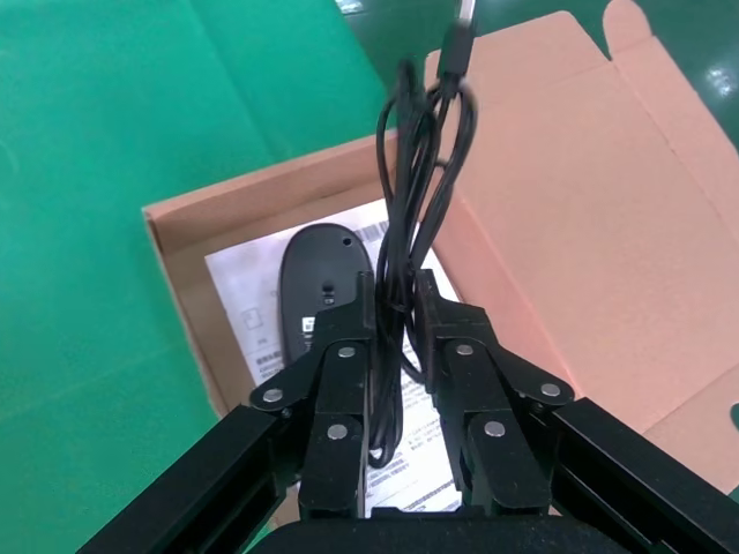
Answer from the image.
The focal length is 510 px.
i need the depth for the point at x=487, y=156
(a) 31.5 centimeters
(b) 18.0 centimeters
(c) 55.3 centimeters
a

Distance from camera to the mouse near x=316, y=278: does it exceed 60 centimeters?
(a) Yes
(b) No
b

How far away does the point at x=329, y=410 sit from the point where this was shot?
(a) 4.4 centimeters
(b) 9.4 centimeters
(c) 6.4 centimeters
(d) 3.0 centimeters
b

Which is the more faraway one, the point at x=131, y=285 or the point at x=516, y=374?
(a) the point at x=516, y=374
(b) the point at x=131, y=285
b

Give me the depth of the point at x=320, y=483.
(a) 19.8 centimeters
(b) 7.7 centimeters
(c) 12.4 centimeters
(d) 4.8 centimeters
b

From the camera, how far is the point at x=77, y=68?
(a) 34.4 centimeters
(b) 22.6 centimeters
a

What depth would a depth sensor at the camera report for the point at x=8, y=382?
(a) 59.6 centimeters
(b) 26.8 centimeters
(c) 88.9 centimeters
(d) 40.0 centimeters
b

